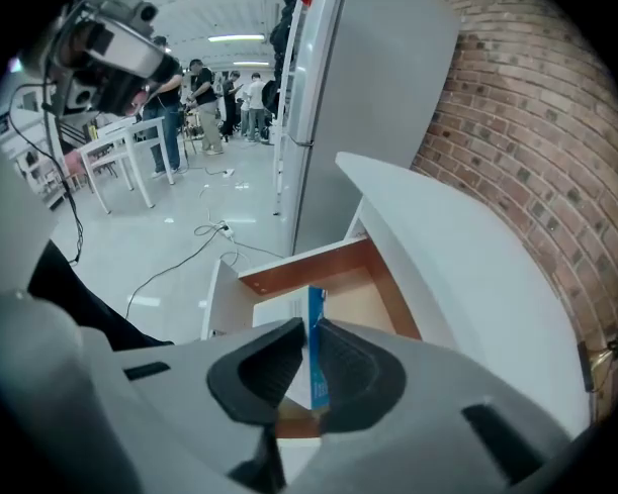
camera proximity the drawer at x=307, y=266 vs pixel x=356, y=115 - the drawer at x=307, y=266
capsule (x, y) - no capsule in this image
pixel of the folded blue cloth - no folded blue cloth in view
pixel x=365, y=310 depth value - 11.5 in
